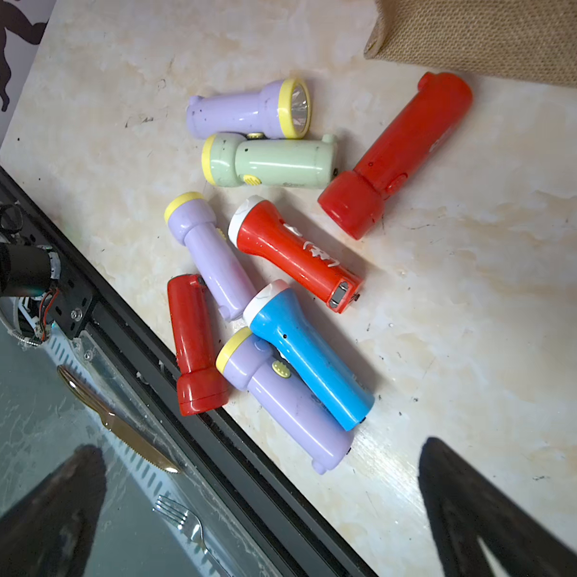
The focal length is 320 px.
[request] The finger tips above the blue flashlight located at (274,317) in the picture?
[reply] No.
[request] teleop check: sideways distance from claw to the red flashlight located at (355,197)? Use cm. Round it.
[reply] My estimate is 7 centimetres to the right.
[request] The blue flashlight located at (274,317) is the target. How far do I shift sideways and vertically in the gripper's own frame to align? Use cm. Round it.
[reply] It's 1 centimetre to the right and 5 centimetres down in the gripper's frame.
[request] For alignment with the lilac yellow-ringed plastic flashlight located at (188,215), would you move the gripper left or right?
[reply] Left, no doubt.
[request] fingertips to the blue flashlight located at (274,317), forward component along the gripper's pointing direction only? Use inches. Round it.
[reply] That'd be 6 inches.
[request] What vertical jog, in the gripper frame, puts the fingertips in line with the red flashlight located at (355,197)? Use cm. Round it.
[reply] The gripper's vertical error to the red flashlight located at (355,197), expressed in its own frame, is 3 centimetres up.
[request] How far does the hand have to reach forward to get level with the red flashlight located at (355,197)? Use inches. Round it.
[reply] Approx. 7 inches.
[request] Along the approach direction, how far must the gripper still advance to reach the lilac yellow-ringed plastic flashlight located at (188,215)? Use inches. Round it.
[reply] 9 inches.
